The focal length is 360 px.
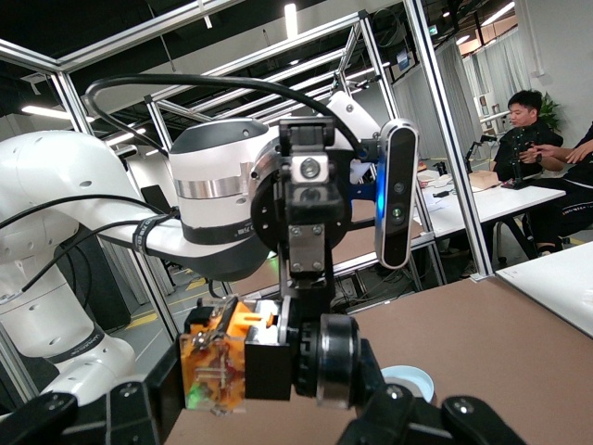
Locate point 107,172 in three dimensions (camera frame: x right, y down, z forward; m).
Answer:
(-0.242, -0.065, 0.451)

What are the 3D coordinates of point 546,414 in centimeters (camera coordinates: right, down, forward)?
(47.6, 36.7, 68.4)

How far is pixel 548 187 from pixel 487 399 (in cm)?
191.7

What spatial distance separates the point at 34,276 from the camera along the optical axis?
53.5 cm

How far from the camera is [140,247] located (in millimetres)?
389

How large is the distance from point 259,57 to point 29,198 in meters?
1.63

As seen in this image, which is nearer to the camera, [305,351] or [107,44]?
[305,351]

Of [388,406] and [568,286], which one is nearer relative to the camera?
[388,406]

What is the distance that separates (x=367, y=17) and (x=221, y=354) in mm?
2012

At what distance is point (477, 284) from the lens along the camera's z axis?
123.6cm

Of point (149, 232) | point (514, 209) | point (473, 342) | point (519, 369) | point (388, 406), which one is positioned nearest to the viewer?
point (388, 406)

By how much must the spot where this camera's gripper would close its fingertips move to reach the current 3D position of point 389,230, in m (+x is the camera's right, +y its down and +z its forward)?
(0.075, -0.055, 0.088)

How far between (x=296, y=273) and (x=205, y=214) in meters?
0.13

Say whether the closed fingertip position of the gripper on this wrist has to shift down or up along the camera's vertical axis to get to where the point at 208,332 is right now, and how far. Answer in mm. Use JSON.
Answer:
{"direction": "up", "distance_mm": 19}

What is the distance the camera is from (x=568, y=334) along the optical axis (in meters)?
0.86

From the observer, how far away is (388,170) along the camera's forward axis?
0.24 meters

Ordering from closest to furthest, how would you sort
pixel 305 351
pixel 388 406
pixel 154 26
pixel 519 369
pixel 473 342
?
pixel 388 406 → pixel 305 351 → pixel 519 369 → pixel 473 342 → pixel 154 26

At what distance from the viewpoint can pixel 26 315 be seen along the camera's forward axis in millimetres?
546

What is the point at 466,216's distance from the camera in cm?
124.0

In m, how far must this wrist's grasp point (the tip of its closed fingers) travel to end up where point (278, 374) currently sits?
0.03

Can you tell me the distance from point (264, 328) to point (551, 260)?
4.584 feet

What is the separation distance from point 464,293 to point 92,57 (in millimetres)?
1459

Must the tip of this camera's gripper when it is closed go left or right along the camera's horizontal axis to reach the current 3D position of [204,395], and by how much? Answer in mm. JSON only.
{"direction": "left", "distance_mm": 25}

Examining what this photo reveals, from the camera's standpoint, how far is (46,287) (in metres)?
0.56

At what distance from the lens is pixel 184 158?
295 millimetres

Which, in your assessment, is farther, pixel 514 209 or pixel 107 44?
pixel 514 209

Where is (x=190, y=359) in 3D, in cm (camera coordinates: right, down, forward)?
(-4.0, 5.1, 13.3)
